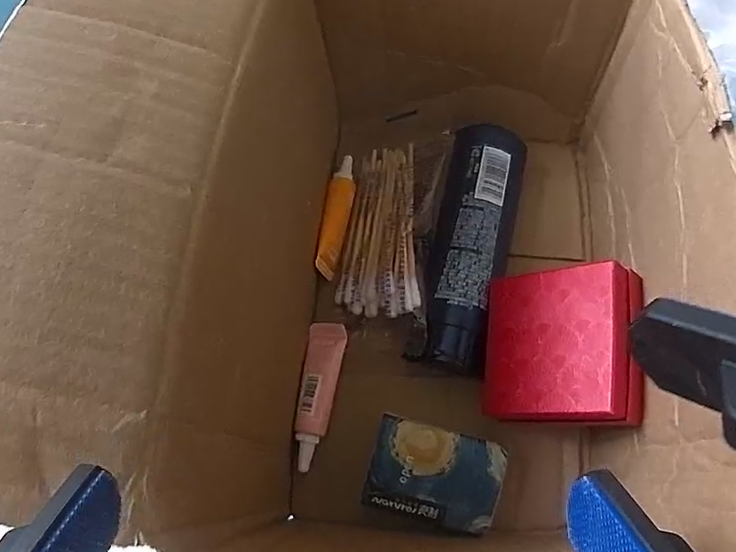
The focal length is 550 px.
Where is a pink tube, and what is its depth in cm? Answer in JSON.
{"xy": [320, 393], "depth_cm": 27.1}
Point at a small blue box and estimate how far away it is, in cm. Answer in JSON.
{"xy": [436, 486], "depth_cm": 24.4}
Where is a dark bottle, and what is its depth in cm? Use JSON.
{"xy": [473, 242], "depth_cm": 26.8}
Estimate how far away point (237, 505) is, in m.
0.186
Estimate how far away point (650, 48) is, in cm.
19.4
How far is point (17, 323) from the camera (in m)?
0.119
